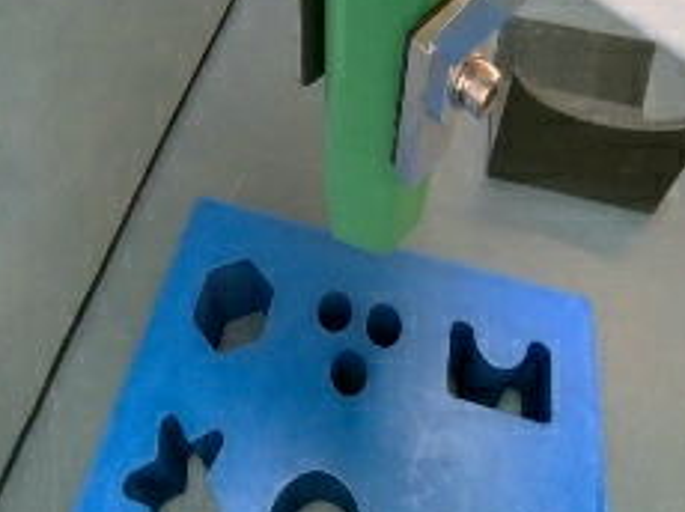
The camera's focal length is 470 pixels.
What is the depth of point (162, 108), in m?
0.369
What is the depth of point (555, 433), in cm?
21.6
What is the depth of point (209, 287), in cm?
26.4
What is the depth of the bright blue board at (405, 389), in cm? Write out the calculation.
Physical size: about 23.3 cm
Edges: (123, 389), (597, 389)
Size in pixels = 597 - 123 = 474 px
Depth = focal length * physical size / size in pixels = 470 * 23.3 / 474 = 23.1 cm
